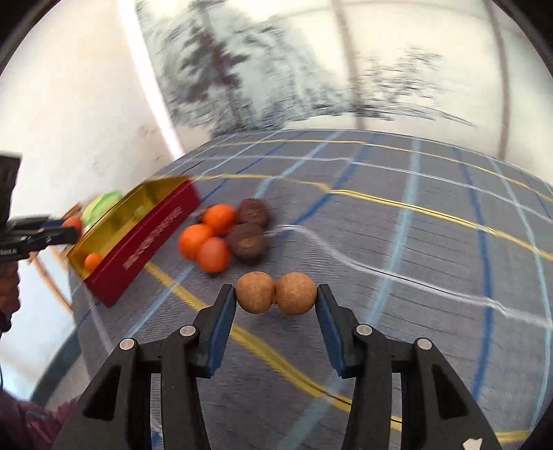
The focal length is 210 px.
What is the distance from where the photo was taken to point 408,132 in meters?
0.502

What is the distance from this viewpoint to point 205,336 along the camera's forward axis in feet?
0.243

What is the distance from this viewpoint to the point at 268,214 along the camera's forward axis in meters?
0.245

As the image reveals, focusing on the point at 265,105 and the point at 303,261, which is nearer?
the point at 303,261

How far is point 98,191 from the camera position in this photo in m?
0.823

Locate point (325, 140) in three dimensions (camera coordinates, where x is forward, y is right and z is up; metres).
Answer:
(0.461, 0.120, 0.223)

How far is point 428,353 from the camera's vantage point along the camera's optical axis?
0.182 feet

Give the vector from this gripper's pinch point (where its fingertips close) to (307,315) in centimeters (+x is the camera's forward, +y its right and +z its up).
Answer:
(2.4, 2.3, -2.5)

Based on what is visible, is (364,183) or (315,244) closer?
(315,244)

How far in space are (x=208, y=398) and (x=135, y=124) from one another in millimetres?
1297

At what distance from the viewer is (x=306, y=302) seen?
10.6cm

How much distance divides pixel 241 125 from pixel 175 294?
31.91 inches

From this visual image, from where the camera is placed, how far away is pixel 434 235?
0.179 meters

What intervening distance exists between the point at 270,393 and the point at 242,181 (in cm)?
32.8

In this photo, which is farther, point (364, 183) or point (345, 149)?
point (345, 149)

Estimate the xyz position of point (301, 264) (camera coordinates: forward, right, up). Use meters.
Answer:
(0.179, 0.023, -0.025)

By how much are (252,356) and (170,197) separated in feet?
0.808

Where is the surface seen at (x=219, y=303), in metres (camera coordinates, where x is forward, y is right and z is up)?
(0.097, -0.027, -0.033)

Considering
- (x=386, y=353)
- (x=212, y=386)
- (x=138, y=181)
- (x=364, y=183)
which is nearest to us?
(x=386, y=353)

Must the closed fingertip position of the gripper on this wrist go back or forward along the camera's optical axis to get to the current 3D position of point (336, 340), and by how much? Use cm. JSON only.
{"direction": "back", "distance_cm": 5.5}

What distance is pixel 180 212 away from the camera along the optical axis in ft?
0.995

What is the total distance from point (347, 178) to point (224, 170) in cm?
26.3

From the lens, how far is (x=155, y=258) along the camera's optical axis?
256mm

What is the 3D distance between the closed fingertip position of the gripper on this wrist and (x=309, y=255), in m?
0.060

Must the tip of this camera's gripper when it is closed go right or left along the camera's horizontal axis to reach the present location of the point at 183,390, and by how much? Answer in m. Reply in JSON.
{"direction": "left", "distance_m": 0.029}

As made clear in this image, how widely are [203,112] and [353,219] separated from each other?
93.8cm

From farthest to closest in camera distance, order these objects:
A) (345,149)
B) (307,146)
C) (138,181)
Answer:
(138,181) → (307,146) → (345,149)
